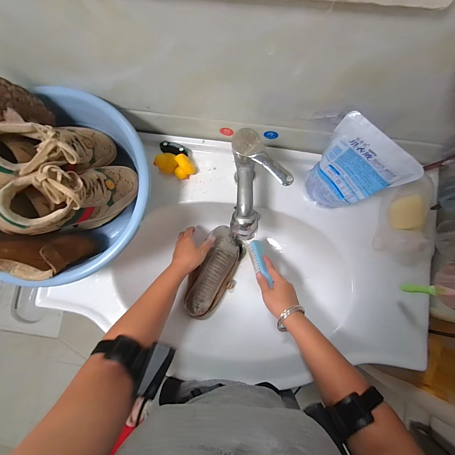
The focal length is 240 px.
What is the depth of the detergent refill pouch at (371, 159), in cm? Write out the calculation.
Edges: (378, 128), (315, 204)
True size ≈ 17.5 cm
Size in the image = sqrt((378 - 315)^2 + (204 - 128)^2) = 99 px
Distance from the camera = focal length * true size / size in the image = 240 * 17.5 / 99 = 42.4 cm
